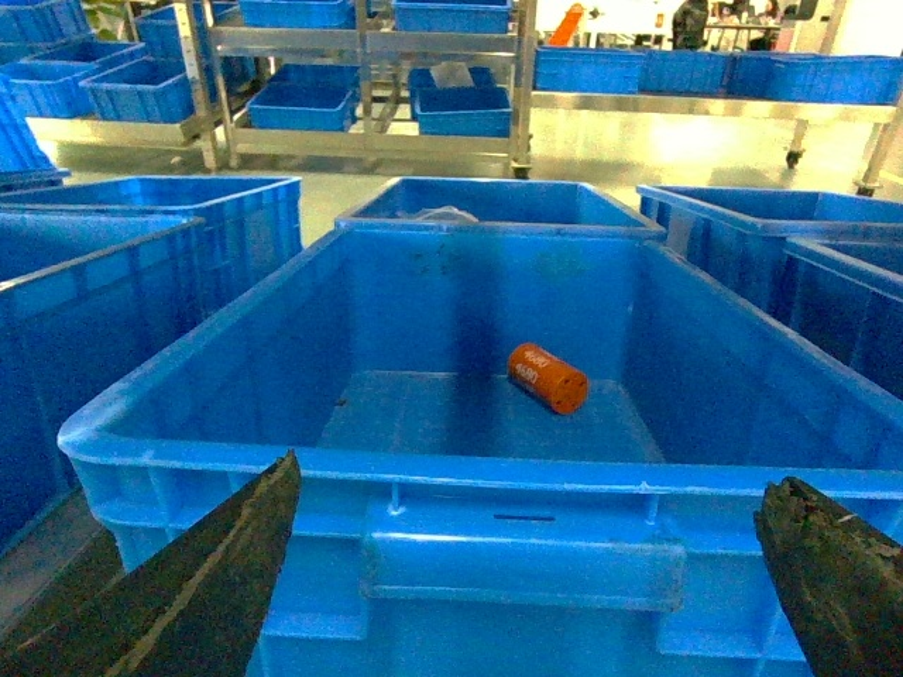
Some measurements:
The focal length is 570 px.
The estimated width of the orange cap at x=543, y=374 is 0.041 m.
The maximum extent of the orange cap at x=543, y=374 is roughly 0.087 m.
The orange cap at x=543, y=374 has a depth from the camera of 0.543 m.
